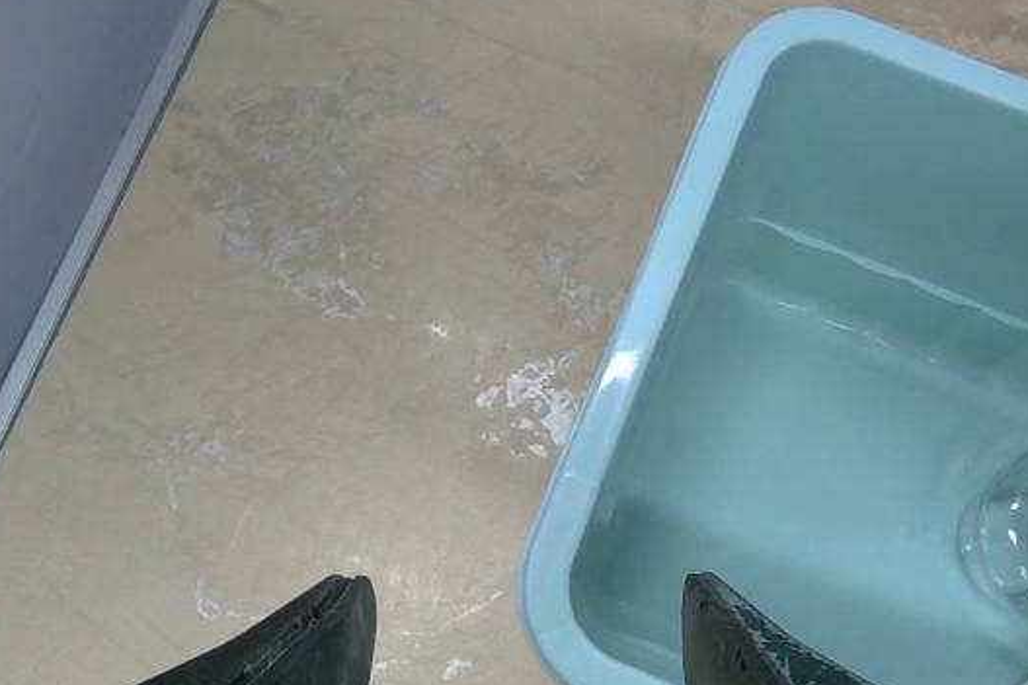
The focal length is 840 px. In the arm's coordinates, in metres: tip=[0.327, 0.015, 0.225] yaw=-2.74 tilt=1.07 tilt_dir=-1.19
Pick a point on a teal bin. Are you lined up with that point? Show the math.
Teal bin: pixel (966, 276)
Where the gripper would land if lowered straight down: (524, 605)
Error right in the picture ≈ 0.171 m
Error up in the picture ≈ 0.133 m
Picture right, in the arm's axes = (cos(yaw), sin(yaw)) = (cos(-2.74), sin(-2.74)) = (-0.920, -0.391)
Picture up, in the arm's axes = (-sin(yaw), cos(yaw)) = (0.391, -0.920)
Move = error right × picture right + error up × picture up = 0.171 × (-0.920, -0.391) + 0.133 × (0.391, -0.920) = (-0.105, -0.189) m
New position = tip + move = (0.327, 0.015) + (-0.105, -0.189) = (0.222, -0.174) m
Distance to move = √((-0.105)² + (-0.189)²) = 0.216 m
Lined up (within 0.02 m)? 0.216 ≥ 0.02, so no
